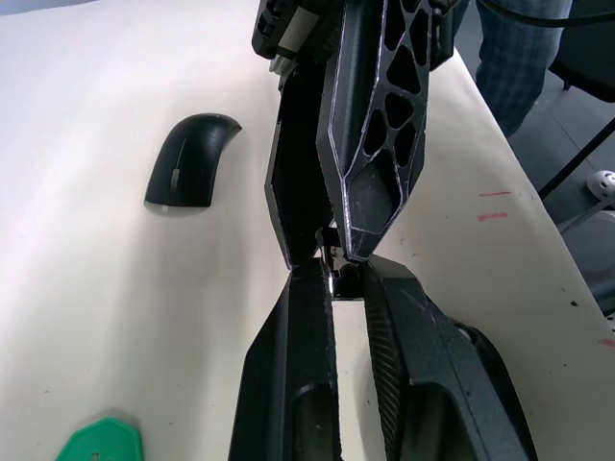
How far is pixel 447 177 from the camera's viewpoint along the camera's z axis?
11.16 inches

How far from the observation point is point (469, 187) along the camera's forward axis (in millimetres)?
275

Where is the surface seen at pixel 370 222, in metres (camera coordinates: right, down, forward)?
(0.015, -0.002, 0.088)

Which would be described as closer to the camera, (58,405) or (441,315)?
(441,315)

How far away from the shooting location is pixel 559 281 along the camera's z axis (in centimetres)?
22.4

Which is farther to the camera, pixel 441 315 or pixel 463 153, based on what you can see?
pixel 463 153

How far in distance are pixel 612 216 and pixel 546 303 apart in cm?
21.3

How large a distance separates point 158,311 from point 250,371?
0.665ft

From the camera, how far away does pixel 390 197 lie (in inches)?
3.52

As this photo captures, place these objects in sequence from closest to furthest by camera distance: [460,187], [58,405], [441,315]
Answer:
[441,315] → [58,405] → [460,187]

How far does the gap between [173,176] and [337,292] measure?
242 mm

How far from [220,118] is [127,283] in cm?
16.5

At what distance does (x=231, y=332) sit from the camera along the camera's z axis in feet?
0.757

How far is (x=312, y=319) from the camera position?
7.0cm

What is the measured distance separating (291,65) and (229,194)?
0.181 meters

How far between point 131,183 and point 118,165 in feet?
0.105

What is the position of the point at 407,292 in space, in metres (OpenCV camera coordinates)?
(0.020, 0.012, 0.075)

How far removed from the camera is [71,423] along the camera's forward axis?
0.692 feet

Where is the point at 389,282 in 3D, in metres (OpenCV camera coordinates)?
(0.017, 0.010, 0.077)

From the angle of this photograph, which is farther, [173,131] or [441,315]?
[173,131]

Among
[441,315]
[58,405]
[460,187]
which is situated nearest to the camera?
[441,315]

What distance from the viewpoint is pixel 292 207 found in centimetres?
12.7

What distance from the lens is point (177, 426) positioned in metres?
0.203
